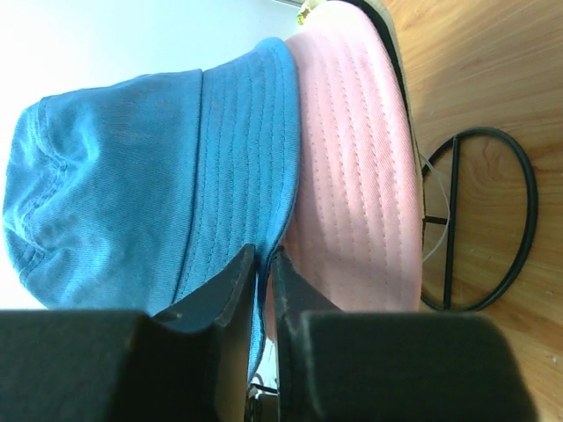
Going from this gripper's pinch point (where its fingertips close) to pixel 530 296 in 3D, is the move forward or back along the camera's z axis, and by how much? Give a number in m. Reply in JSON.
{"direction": "forward", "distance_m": 0.042}

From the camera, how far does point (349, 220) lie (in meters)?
0.127

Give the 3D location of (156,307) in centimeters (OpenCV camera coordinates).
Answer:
(-5.4, 4.3, 15.0)

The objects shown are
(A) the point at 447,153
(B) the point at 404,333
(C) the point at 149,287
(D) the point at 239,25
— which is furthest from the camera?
(D) the point at 239,25

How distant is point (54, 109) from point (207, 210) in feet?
0.264

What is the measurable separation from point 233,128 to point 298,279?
0.074 m

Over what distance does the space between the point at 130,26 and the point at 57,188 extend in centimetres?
72.5

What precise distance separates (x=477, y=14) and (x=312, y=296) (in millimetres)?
317

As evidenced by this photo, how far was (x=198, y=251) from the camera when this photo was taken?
0.144 m

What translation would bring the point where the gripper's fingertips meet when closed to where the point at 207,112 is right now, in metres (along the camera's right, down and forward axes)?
(-0.025, -0.062, 0.001)

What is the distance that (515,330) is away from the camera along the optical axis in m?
0.196

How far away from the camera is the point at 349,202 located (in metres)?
0.127

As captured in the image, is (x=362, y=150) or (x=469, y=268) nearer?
(x=362, y=150)

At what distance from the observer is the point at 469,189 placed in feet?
0.844

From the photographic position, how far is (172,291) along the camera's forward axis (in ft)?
0.483

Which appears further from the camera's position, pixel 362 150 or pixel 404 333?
pixel 362 150

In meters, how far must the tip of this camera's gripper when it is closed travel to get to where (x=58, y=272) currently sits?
0.092

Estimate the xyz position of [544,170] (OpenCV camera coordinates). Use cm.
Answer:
(15.5, -2.2, 19.7)

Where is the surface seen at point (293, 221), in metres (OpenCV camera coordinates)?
(0.006, 0.005, 0.133)

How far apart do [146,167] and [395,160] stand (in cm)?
10.1

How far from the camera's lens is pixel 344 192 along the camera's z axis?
0.418 ft

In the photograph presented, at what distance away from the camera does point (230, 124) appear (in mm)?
146

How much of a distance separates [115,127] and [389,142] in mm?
112

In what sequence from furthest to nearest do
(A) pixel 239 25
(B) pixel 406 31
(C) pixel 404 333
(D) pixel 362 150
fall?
(A) pixel 239 25 > (B) pixel 406 31 > (D) pixel 362 150 > (C) pixel 404 333

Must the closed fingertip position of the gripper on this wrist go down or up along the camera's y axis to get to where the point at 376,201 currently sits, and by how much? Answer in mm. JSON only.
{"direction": "up", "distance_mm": 22}

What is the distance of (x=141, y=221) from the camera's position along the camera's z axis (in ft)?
0.474

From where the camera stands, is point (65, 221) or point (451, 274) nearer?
point (65, 221)
